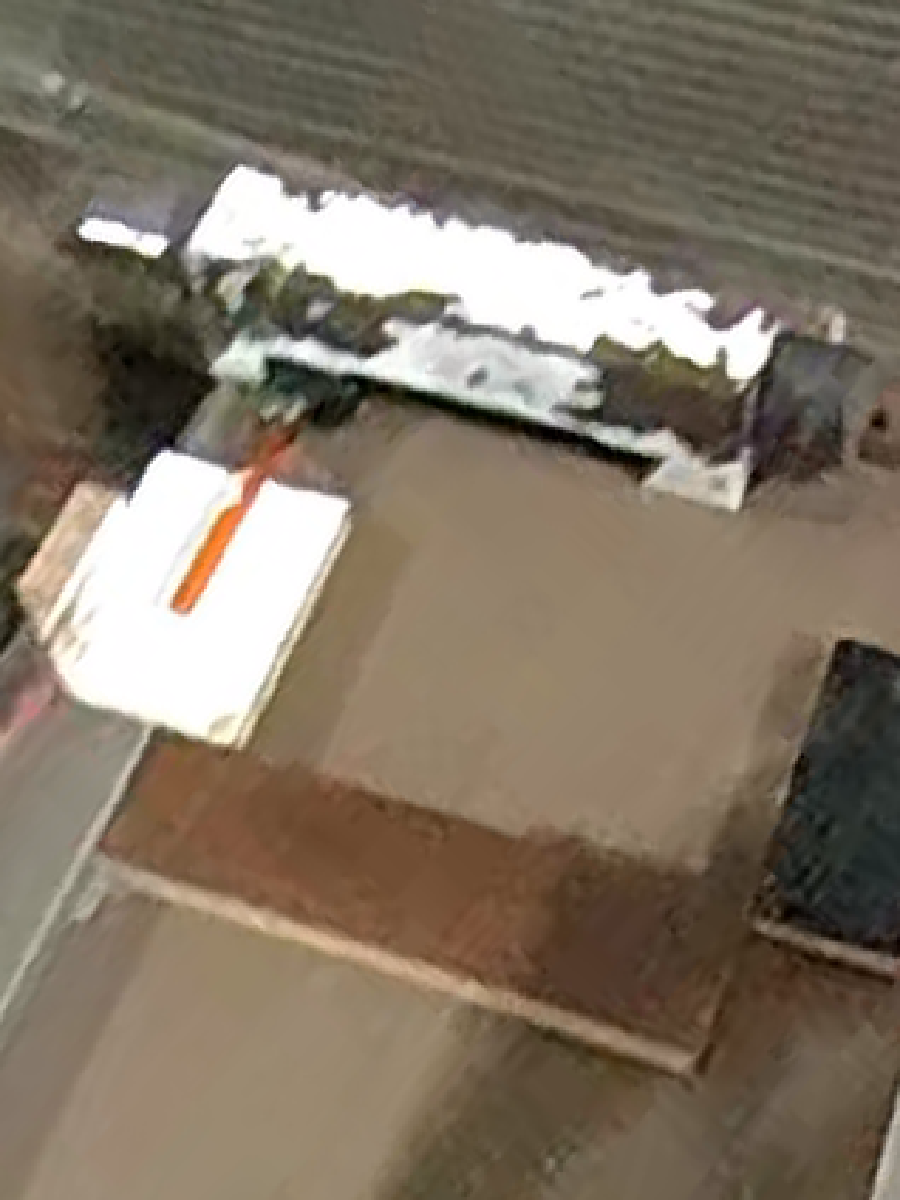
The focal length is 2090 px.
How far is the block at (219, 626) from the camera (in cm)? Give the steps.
Opposite edges: (38, 550), (301, 636)
True span ≈ 9.1 cm
Span in the image = √((301 - 38)² + (636 - 550)²) = 277 px
Distance from the camera = focal length · true span / span in the image = 2090 · 9.1 / 277 = 68.7 cm
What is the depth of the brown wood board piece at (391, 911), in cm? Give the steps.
Opposite edges: (127, 788), (725, 986)
True span ≈ 19.0 cm
Span in the image = √((725 - 127)² + (986 - 788)²) = 630 px
Distance from the camera = focal length · true span / span in the image = 2090 · 19.0 / 630 = 63.0 cm
